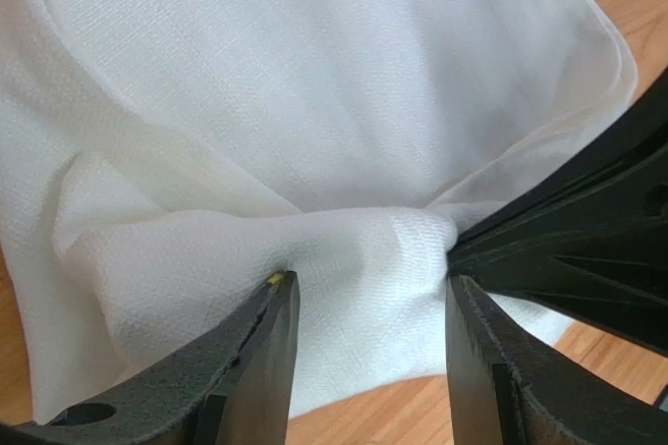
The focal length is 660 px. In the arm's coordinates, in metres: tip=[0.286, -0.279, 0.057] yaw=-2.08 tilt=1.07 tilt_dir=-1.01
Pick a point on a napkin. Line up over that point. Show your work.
Napkin: pixel (325, 36)
Where the gripper would land: (319, 286)
Error right in the image ~ 0.018 m
Error up in the image ~ 0.070 m
Image right, in the arm's axes = (cos(yaw), sin(yaw)) = (cos(-2.08), sin(-2.08)) = (-0.487, -0.873)
Image up, in the arm's axes = (-sin(yaw), cos(yaw)) = (0.873, -0.487)
Move = error right * image right + error up * image up = 0.018 * (-0.487, -0.873) + 0.070 * (0.873, -0.487) = (0.052, -0.050) m
Goal = tip + move = (0.286, -0.279) + (0.052, -0.050) = (0.338, -0.329) m
Length of the move = sqrt(0.052**2 + (-0.050)**2) = 0.072 m
Lined up before the move (within 0.02 m)? 0.072 >= 0.02, so no
